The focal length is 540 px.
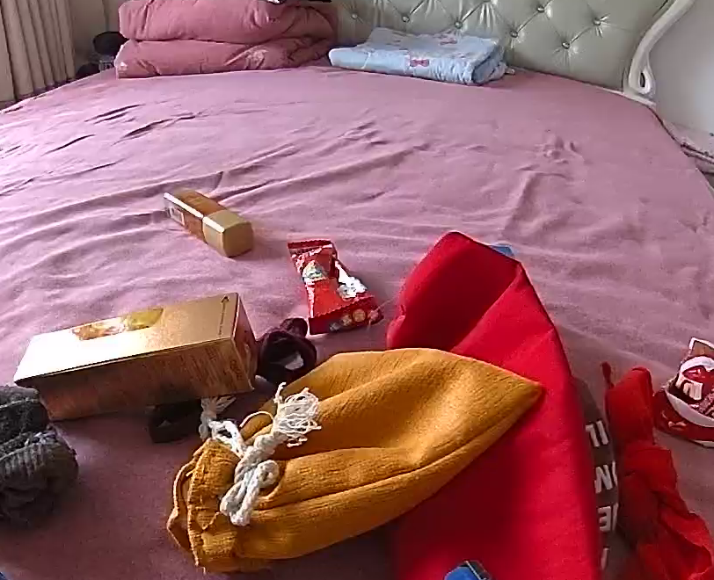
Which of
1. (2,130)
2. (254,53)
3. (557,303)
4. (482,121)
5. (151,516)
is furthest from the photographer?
(254,53)

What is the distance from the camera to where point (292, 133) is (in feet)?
2.632

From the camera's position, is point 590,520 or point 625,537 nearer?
point 590,520

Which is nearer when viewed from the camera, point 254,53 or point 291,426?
point 291,426

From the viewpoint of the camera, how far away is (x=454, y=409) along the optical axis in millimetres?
192

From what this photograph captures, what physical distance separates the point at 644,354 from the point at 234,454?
1.002 ft

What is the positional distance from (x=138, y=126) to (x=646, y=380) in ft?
2.909

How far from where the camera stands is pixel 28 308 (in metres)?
0.358

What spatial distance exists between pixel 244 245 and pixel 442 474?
0.312m

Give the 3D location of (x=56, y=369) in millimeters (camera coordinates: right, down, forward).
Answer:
(-149, 36, 238)

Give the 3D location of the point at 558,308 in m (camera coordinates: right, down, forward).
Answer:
(0.153, 0.007, 0.389)

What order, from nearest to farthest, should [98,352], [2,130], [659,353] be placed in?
1. [98,352]
2. [659,353]
3. [2,130]

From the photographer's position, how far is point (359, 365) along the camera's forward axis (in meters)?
0.242

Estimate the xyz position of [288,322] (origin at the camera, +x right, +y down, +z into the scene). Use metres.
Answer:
(-0.040, 0.020, 0.320)

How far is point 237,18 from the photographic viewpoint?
57.37 inches

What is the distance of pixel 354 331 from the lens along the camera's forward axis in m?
0.340

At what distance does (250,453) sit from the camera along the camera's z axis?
187mm

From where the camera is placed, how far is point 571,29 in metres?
1.585

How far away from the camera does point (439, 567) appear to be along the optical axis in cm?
16.5

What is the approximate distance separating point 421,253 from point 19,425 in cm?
33.0

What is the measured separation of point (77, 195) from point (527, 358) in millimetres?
553

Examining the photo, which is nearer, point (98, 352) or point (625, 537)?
point (625, 537)

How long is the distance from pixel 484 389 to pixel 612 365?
0.626 ft
